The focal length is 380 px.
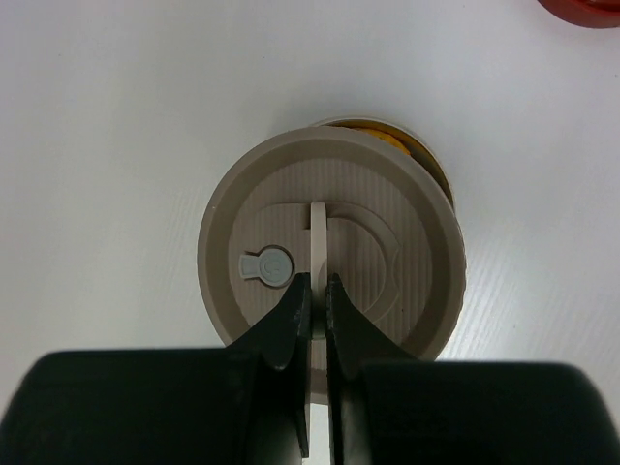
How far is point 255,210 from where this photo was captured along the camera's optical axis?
16.5 cm

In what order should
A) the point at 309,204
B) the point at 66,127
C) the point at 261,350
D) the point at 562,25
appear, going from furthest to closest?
1. the point at 66,127
2. the point at 562,25
3. the point at 309,204
4. the point at 261,350

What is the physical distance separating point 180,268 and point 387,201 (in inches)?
6.87

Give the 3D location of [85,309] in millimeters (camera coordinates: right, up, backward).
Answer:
(-170, -57, -278)

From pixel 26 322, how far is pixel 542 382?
0.349 meters

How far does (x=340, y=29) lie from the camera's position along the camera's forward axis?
0.242 metres

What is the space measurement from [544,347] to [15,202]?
39.0 centimetres

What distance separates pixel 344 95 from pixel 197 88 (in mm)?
99

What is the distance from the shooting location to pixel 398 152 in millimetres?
147

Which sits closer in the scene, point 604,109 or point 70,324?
point 604,109

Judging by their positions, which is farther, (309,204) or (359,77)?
(359,77)

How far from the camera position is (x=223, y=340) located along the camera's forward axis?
165 millimetres

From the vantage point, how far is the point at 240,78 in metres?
0.250

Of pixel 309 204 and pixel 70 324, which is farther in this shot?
pixel 70 324

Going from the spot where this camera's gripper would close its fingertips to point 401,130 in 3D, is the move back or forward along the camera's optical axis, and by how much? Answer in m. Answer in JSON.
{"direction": "forward", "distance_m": 0.092}

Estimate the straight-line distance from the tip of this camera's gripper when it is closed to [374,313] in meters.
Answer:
0.030

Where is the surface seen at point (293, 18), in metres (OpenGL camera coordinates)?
(-0.014, 0.138, -0.243)

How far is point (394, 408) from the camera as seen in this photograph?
0.101 feet

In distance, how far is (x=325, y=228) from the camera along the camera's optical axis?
14.4 cm

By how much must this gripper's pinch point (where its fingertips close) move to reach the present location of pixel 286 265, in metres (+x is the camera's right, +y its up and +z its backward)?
(-0.013, 0.005, -0.013)

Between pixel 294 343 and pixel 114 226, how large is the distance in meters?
0.235

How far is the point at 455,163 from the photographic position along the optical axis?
24.8cm

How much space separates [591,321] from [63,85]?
39.7 cm

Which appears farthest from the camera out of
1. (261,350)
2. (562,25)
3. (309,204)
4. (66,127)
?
(66,127)

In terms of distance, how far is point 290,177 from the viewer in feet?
0.525

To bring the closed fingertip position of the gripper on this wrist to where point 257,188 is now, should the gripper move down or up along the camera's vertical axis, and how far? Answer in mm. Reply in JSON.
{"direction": "up", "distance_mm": 38}

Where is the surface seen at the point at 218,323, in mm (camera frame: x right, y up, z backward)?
(-42, -39, -164)
